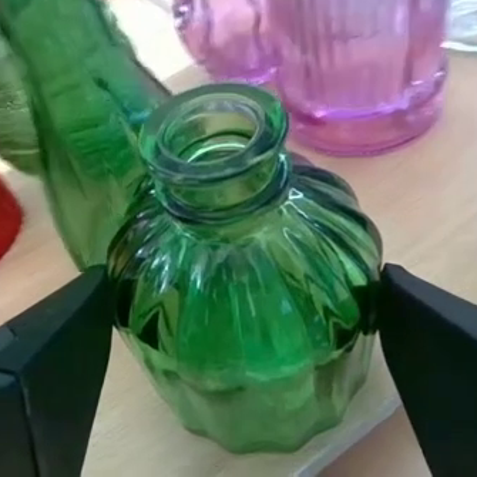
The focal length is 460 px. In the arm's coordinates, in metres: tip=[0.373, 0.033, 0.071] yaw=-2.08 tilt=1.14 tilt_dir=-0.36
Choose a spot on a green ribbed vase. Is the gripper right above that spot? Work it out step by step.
Green ribbed vase: pixel (242, 313)
Where the gripper would land: (243, 298)
Gap right in the image ≈ 0.002 m
Gap up in the image ≈ -0.014 m
Image right, in the arm's axes = (cos(yaw), sin(yaw)) = (cos(-2.08), sin(-2.08)) = (-0.487, -0.873)
Image up, in the arm's axes = (-sin(yaw), cos(yaw)) = (0.873, -0.487)
Move = gap right × image right + gap up × image up = 0.002 × (-0.487, -0.873) + (-0.014) × (0.873, -0.487) = (-0.013, 0.005) m
Goal = tip + move = (0.373, 0.033) + (-0.013, 0.005) = (0.360, 0.038) m
Distance to move = √((-0.013)² + 0.005²) = 0.014 m
Lined up (within 0.02 m)? 0.014 < 0.02, so yes
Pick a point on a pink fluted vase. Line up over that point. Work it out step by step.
Pink fluted vase: pixel (329, 50)
Where the gripper would land: (243, 298)
Gap right in the image ≈ 0.038 m
Gap up in the image ≈ 0.089 m
Image right, in the arm's axes = (cos(yaw), sin(yaw)) = (cos(-2.08), sin(-2.08)) = (-0.487, -0.873)
Image up, in the arm's axes = (-sin(yaw), cos(yaw)) = (0.873, -0.487)
Move = gap right × image right + gap up × image up = 0.038 × (-0.487, -0.873) + 0.089 × (0.873, -0.487) = (0.059, -0.077) m
Goal = tip + move = (0.373, 0.033) + (0.059, -0.077) = (0.432, -0.044) m
Distance to move = √(0.059² + (-0.077)²) = 0.097 m
Lined up before the move (within 0.02 m)? 0.097 ≥ 0.02, so no
